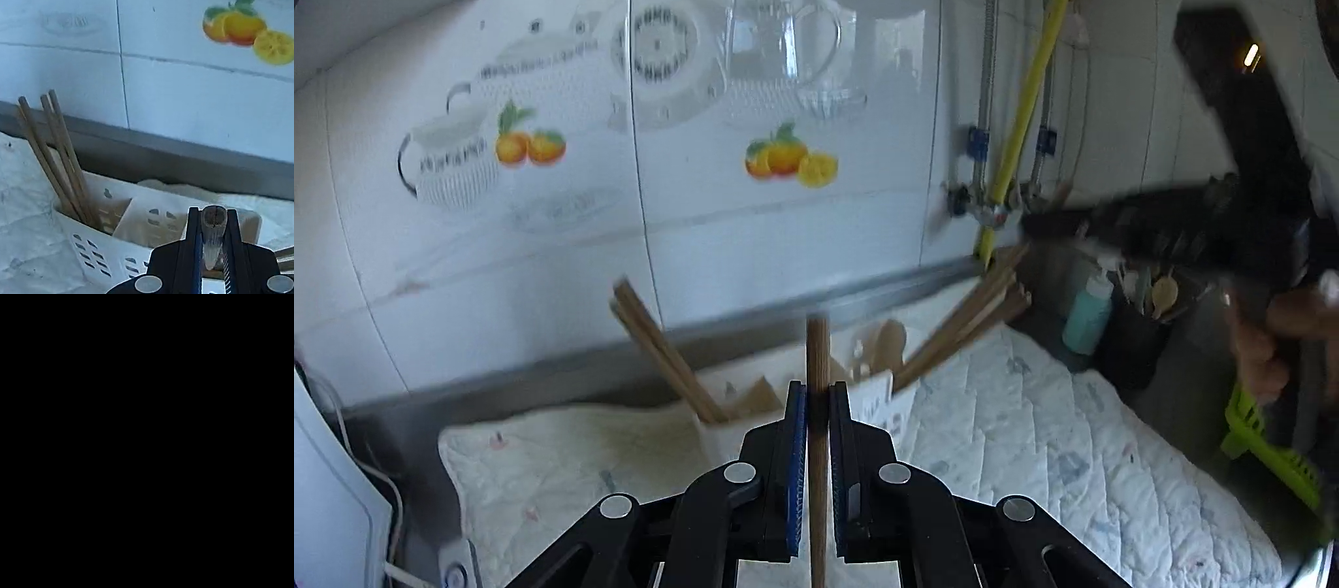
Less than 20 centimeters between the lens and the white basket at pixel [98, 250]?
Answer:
no
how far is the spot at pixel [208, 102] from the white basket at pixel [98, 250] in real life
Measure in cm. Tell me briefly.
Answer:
Best guess: 20.2 centimeters.
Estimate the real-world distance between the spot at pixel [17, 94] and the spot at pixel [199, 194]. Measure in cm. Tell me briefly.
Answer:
approx 32.8 centimeters
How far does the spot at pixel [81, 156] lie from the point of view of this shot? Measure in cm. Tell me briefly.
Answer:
I'd say 50.0 centimeters.
